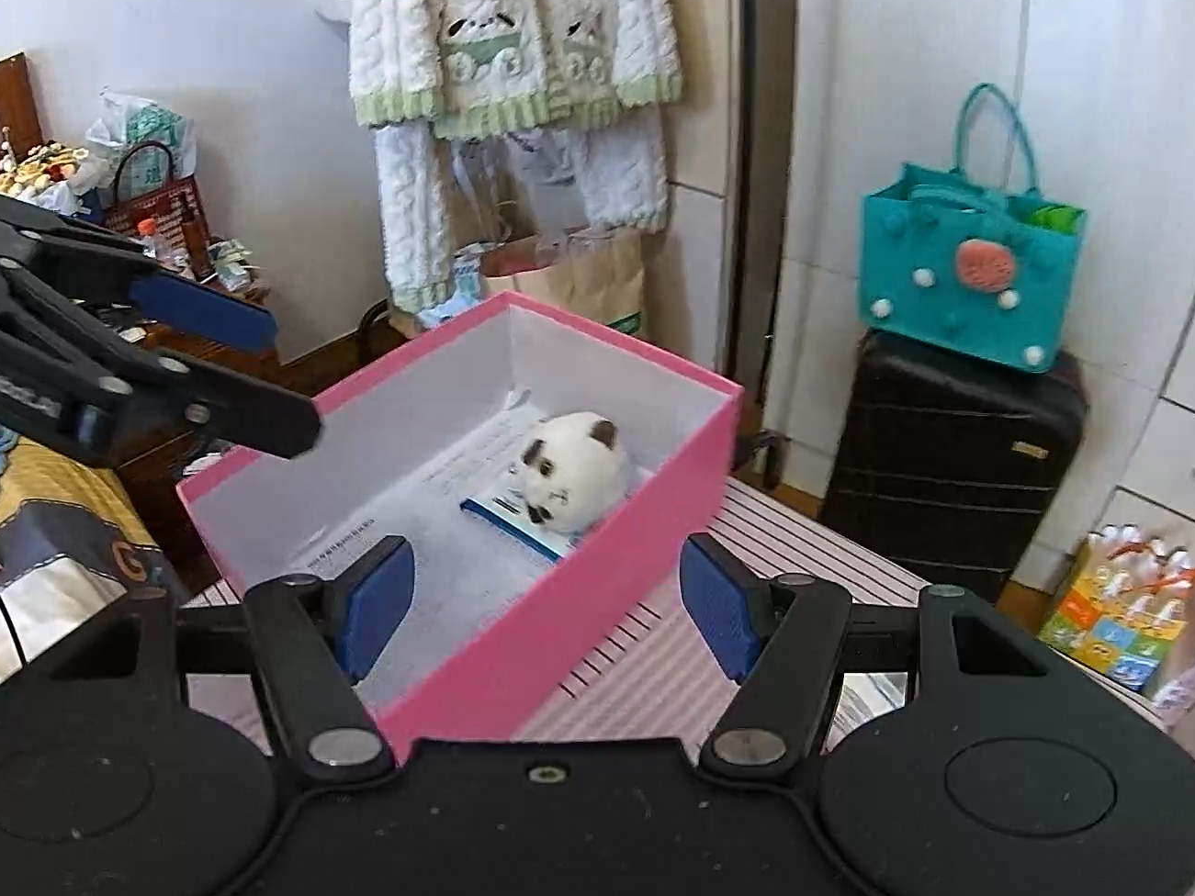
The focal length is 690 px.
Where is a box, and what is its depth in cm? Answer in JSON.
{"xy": [500, 623], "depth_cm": 27.8}
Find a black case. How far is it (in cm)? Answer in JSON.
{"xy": [954, 457], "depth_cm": 80.0}
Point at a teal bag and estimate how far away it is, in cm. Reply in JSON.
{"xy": [964, 266], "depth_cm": 70.3}
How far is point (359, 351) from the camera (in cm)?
170.4
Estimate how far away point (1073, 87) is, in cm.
63.1
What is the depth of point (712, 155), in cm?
118.5
